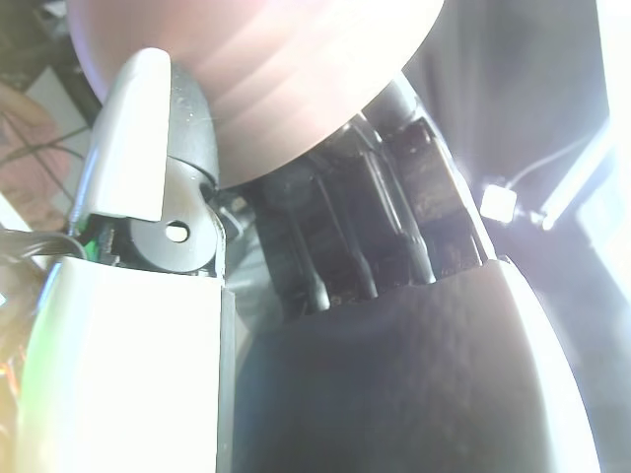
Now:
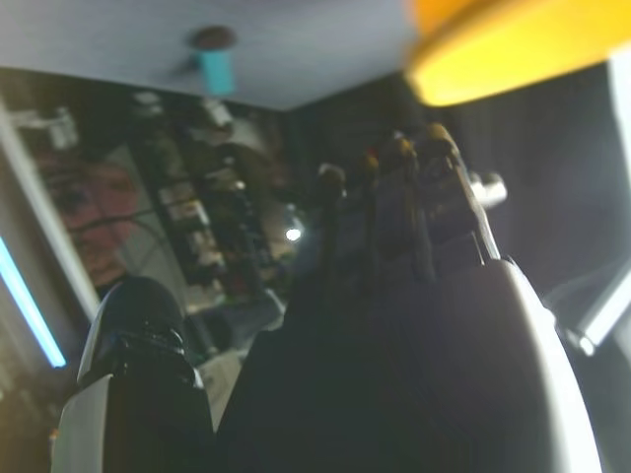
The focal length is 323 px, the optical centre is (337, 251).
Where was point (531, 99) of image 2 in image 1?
out of view
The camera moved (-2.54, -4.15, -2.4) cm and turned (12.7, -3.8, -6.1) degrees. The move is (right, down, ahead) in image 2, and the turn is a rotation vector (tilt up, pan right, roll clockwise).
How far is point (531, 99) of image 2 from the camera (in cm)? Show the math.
Same point in image 1: out of view, so can't triangulate
Depth: about 71.9 cm
